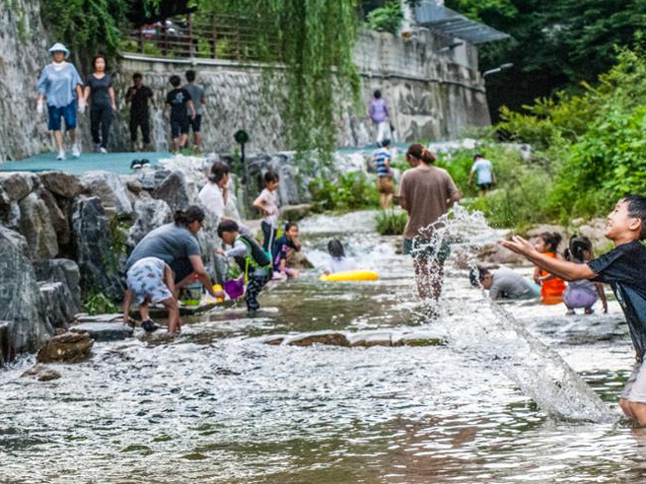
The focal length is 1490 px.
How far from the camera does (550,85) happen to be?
188ft

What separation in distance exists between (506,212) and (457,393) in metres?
17.7

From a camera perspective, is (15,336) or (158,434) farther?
(15,336)

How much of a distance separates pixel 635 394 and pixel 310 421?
6.15ft

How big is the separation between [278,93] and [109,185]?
27.7ft

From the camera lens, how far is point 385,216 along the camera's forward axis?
28.6 meters

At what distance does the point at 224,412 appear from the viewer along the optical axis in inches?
356

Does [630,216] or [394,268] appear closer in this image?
[630,216]

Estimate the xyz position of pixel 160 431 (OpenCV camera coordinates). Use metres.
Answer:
(-0.92, 1.08, 8.46)

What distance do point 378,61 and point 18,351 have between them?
3683 cm

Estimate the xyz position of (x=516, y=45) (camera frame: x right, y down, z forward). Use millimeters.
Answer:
(7232, -7346, 55833)

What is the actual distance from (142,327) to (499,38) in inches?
1595

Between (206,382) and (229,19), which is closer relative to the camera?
(206,382)

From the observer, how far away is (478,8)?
179ft

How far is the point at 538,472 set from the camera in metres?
6.79

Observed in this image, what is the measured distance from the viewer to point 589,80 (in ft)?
178

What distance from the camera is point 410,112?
5113 cm

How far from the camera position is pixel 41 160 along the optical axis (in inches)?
872

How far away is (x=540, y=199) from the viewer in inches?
1067

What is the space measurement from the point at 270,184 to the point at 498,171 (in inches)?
648

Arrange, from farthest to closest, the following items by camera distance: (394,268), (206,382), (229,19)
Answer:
(229,19), (394,268), (206,382)

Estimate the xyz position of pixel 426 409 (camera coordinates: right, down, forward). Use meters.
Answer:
(0.62, 1.00, 8.94)

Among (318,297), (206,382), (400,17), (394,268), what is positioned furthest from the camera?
(400,17)
